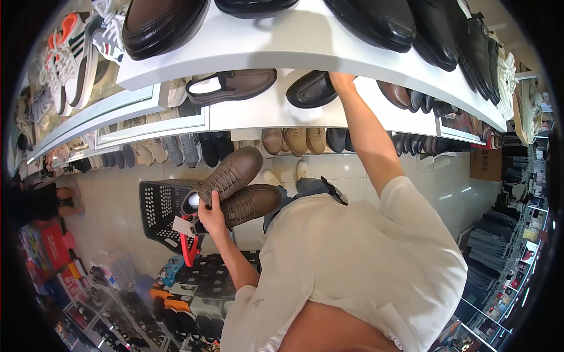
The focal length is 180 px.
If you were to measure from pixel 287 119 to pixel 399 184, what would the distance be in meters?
0.379

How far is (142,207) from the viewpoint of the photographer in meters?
0.829

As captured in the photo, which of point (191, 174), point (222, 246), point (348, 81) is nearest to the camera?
point (348, 81)

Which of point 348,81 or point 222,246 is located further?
point 222,246

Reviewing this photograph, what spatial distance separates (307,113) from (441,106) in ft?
2.161

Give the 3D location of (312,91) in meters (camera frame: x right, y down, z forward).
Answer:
(0.072, -0.204, 0.410)

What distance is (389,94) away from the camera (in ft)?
1.770

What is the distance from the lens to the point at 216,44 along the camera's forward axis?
127 millimetres

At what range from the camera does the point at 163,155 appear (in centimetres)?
94.6

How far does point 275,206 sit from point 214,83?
1.295 ft

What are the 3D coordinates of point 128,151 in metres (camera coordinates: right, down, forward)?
(-1.051, -0.155, 0.883)

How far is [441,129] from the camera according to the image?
61.0 centimetres

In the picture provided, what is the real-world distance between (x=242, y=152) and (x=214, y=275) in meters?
1.032

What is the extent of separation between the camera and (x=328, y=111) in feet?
1.763

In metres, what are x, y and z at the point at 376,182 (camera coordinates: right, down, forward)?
(0.184, 0.016, 0.326)

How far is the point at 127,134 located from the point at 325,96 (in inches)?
31.46

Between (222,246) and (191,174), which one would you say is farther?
(191,174)

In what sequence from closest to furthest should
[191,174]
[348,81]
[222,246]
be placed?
[348,81]
[222,246]
[191,174]

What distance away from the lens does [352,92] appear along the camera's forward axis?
34.6 centimetres

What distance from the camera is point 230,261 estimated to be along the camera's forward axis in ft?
1.335

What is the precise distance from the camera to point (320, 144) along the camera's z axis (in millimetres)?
870

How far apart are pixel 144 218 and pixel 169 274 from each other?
536 mm
